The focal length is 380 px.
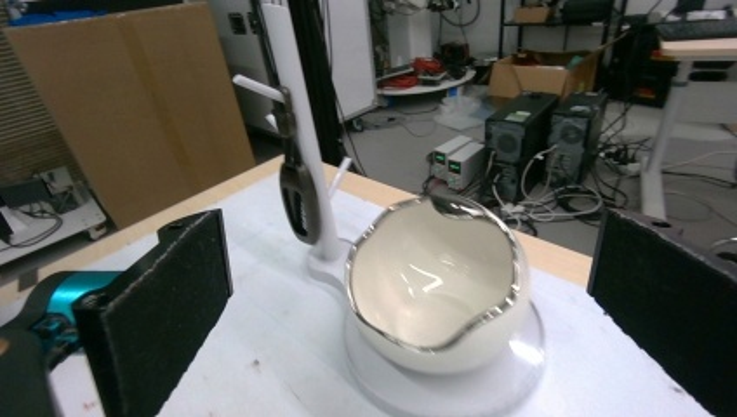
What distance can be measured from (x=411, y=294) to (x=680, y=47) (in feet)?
3.878

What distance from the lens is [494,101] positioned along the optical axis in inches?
107.31

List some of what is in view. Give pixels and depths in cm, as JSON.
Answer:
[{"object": "strap", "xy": [298, 198], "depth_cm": 36.2}, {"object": "bowl", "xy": [435, 280], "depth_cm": 32.8}]

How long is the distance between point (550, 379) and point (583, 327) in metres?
0.063

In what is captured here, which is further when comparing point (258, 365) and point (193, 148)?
point (193, 148)

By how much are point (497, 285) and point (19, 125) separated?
8.436 ft

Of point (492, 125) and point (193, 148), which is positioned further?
point (193, 148)

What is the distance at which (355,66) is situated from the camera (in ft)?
7.868

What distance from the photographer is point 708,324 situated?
6.4 cm

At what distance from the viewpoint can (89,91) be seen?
1535 millimetres

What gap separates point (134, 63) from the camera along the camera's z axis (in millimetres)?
1603

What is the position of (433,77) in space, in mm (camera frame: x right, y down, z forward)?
(501, -999, 2888)

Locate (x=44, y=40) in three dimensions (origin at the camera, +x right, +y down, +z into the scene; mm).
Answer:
(-1204, -621, 1397)

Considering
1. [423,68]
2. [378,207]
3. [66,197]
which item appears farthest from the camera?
[423,68]

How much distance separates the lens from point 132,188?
177.4cm

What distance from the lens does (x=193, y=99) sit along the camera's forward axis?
1.817 meters

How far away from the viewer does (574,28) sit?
270.2 centimetres

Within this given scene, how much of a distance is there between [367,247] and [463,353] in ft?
0.362
